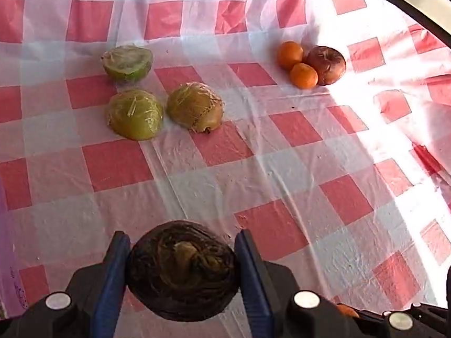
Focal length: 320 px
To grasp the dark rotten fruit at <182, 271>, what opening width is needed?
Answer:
3.9 centimetres
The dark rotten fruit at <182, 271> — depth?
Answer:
10.3 centimetres
